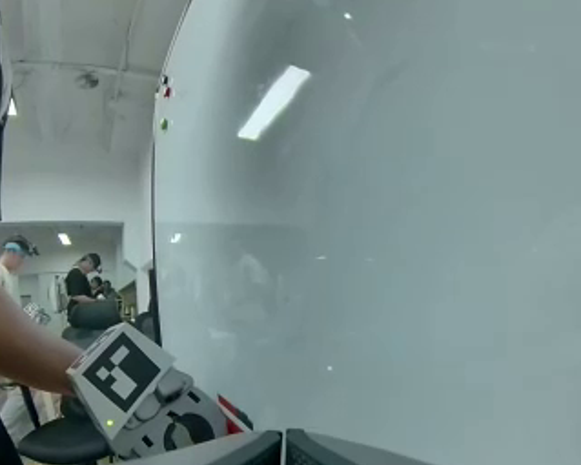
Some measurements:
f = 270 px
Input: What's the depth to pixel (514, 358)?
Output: Approx. 7.0 cm
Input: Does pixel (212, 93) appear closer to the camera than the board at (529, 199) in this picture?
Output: No
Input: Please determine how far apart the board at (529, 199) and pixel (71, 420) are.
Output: Approx. 202.8 cm
